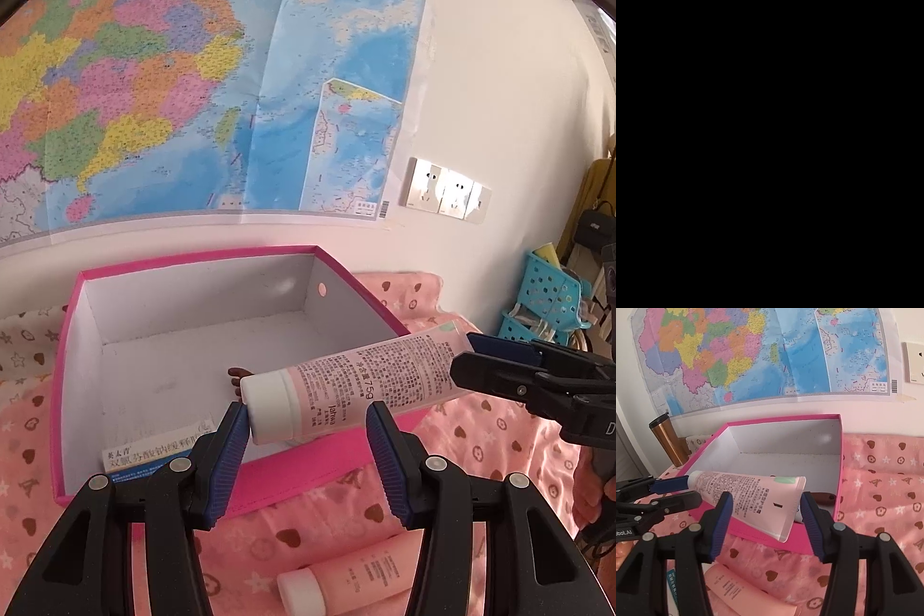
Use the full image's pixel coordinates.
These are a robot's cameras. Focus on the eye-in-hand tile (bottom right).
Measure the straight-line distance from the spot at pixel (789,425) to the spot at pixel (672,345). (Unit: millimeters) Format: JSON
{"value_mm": 476}

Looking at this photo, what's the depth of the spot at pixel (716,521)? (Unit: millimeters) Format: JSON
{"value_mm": 82}

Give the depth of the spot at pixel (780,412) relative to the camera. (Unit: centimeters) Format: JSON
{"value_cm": 39.1}

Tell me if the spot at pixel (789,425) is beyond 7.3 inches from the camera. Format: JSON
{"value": true}

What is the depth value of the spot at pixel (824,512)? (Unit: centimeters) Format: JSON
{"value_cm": 9.1}

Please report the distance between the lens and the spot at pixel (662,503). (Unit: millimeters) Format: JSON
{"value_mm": 125}

